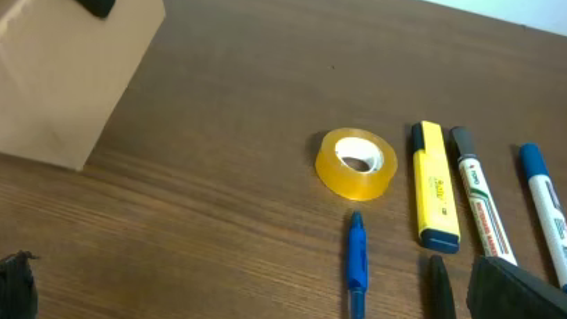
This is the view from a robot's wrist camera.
Input: I need the approach-axis distance from the fingertips to the yellow tape roll. (Unit: cm)
Output: 22.0 centimetres
Input: Approach-axis distance from fingertips to the blue marker located at [560, 246], please. (Unit: cm)
Output: 15.9 centimetres
Input: Is the yellow highlighter still farther away than 11 centimetres along the line the tool tip is pointing? (Y/N)
Output: Y
Input: Estimate how far the blue marker located at [560, 246] sits to the left or right of the gripper tips. (Unit: cm)
Output: Right 19.8 centimetres
Input: Is the blue pen located at [358, 260] left or right of the gripper, and by how much, in cm?
Output: Right 5.9 centimetres
